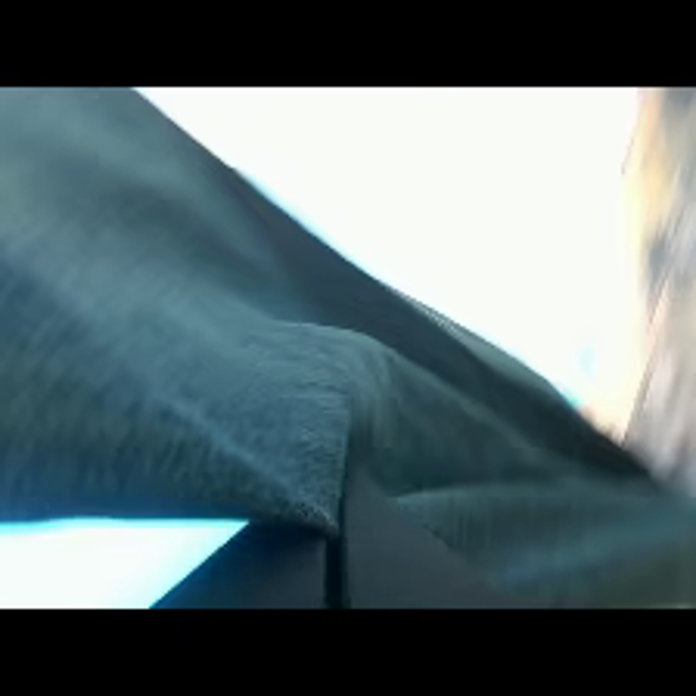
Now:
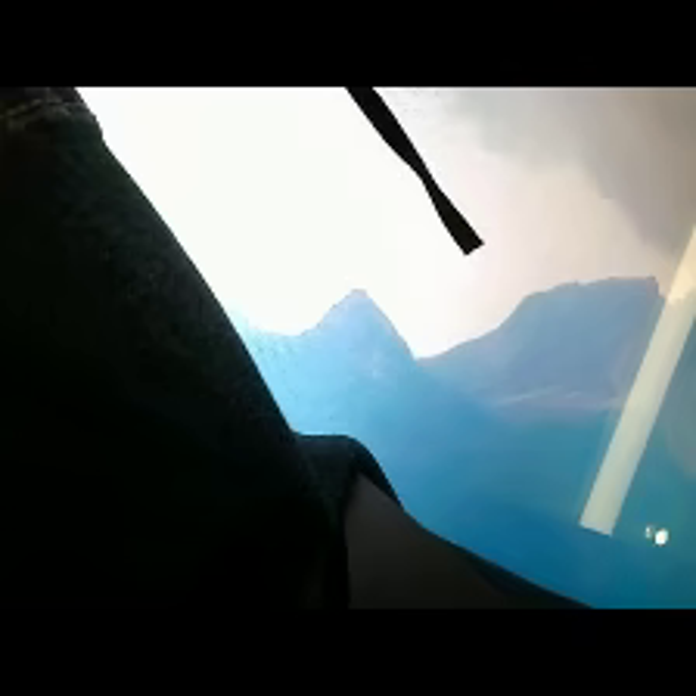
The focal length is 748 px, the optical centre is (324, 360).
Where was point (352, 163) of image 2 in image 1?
out of view
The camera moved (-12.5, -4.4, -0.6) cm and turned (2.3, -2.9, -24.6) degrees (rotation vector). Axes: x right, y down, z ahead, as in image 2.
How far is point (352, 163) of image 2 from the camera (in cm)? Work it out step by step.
Same point in image 1: out of view, so can't triangulate
Depth ≈ 28.8 cm
